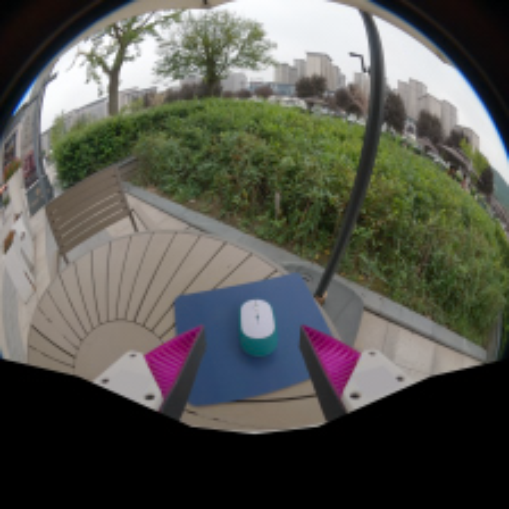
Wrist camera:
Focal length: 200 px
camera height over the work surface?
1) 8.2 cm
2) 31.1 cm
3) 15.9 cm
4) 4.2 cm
2) 31.1 cm
